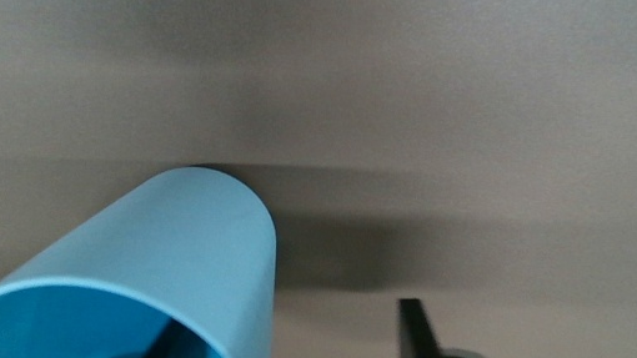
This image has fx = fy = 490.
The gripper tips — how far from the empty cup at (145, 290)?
68 mm
